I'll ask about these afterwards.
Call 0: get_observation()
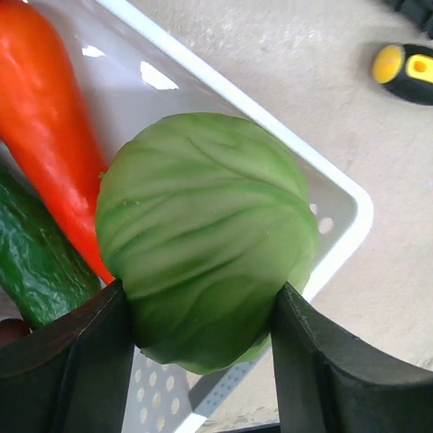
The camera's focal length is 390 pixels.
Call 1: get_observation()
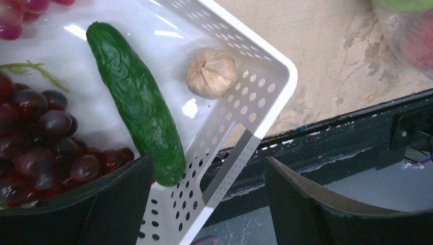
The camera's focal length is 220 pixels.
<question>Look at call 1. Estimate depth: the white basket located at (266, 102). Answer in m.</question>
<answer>0.185</answer>
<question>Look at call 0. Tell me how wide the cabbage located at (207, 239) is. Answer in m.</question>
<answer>0.069</answer>
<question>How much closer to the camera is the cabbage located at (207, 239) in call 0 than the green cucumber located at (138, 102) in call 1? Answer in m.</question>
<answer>0.071</answer>
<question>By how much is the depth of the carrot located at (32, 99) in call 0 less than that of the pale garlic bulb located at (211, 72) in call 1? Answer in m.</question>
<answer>0.031</answer>
